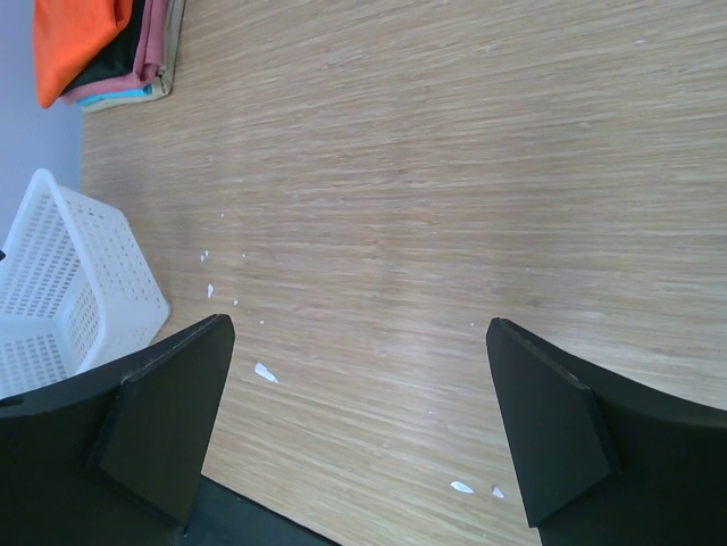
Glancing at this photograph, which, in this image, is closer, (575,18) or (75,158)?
(575,18)

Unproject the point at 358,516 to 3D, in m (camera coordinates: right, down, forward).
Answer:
(-0.006, 0.223, 0.404)

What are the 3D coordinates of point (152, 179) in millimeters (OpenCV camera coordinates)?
(-285, -125, 593)

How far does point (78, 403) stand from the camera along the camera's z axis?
7.2cm

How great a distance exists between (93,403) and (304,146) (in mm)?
395

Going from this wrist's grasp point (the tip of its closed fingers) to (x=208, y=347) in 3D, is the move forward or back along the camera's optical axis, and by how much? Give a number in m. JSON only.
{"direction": "back", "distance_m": 0.023}

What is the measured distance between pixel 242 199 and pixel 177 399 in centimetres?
41.2

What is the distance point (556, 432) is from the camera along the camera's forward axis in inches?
3.80

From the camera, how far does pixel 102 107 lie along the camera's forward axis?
65.8 centimetres

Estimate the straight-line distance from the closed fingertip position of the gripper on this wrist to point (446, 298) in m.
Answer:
0.218

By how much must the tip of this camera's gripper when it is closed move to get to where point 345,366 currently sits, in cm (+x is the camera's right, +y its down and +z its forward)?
(-1.5, 6.9, 26.3)

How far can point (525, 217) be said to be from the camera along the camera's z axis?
323 mm

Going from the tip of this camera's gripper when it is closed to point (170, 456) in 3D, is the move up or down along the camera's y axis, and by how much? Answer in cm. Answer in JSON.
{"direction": "down", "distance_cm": 2.5}

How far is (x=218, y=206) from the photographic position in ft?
1.691

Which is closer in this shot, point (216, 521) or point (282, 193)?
point (282, 193)

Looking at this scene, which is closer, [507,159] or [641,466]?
[641,466]

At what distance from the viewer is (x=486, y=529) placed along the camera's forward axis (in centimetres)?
33.7

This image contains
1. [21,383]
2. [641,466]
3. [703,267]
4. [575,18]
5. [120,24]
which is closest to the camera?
[641,466]

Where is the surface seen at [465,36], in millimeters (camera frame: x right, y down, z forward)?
(79, -186, 349)

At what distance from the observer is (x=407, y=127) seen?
378mm

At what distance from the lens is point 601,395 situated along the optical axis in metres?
0.083

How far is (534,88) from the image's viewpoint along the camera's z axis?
319mm

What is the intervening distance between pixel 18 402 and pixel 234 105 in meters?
0.485

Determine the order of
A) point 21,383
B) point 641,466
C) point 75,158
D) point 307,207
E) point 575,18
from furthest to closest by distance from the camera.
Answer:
point 75,158
point 21,383
point 307,207
point 575,18
point 641,466

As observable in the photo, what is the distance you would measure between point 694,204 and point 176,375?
0.300 metres

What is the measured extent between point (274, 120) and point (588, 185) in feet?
1.034
